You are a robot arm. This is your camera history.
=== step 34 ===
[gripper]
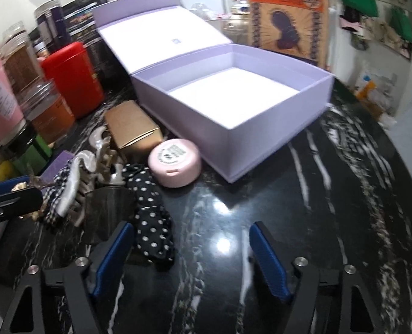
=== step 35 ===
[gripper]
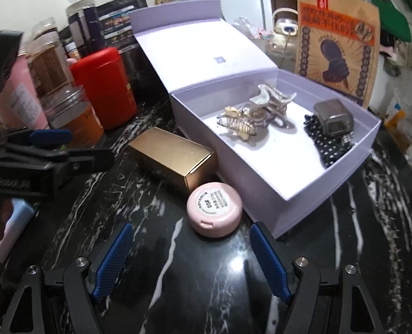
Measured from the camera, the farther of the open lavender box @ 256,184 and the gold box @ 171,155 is the gold box.
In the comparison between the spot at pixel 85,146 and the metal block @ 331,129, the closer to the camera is the metal block @ 331,129.
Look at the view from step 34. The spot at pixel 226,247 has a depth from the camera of 127 mm.
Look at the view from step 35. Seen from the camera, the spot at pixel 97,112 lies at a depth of 279 mm.
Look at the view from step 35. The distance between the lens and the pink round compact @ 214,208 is 147 mm.
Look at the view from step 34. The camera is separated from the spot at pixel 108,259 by 70 mm.
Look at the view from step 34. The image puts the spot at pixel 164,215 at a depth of 134 mm.
